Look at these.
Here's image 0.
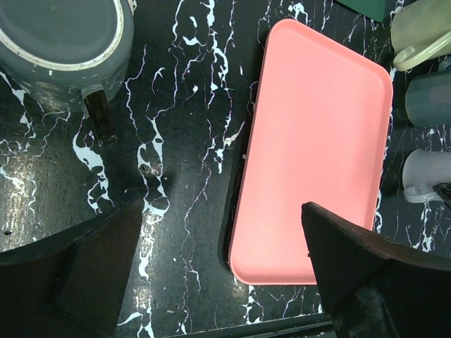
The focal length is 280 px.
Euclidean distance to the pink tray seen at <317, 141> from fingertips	24.2 cm
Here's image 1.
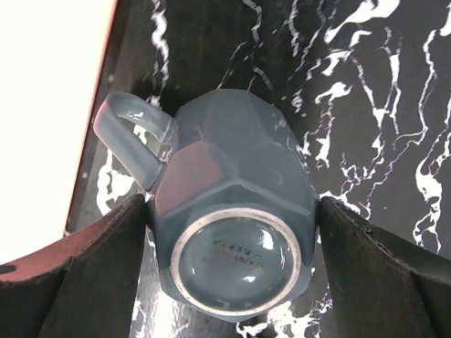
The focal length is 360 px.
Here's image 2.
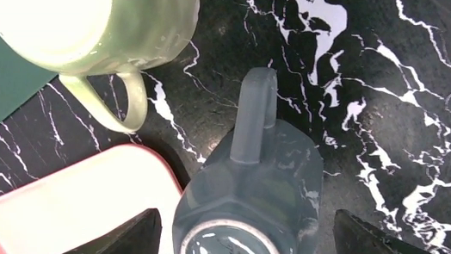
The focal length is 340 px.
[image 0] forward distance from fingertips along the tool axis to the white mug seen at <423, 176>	17.9 cm
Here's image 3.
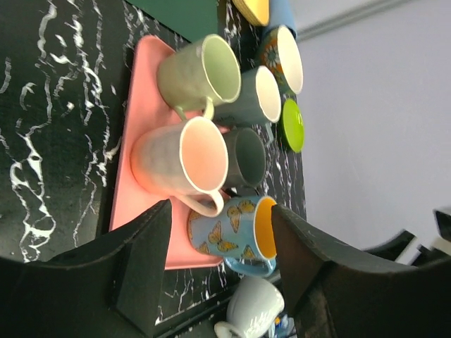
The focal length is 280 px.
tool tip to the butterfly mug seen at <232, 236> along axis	8.3 cm
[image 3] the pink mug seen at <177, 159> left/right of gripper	Left
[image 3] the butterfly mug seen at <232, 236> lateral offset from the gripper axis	1.0 cm right
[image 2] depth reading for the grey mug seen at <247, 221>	14.2 cm
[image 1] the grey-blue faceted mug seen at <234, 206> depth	11.7 cm
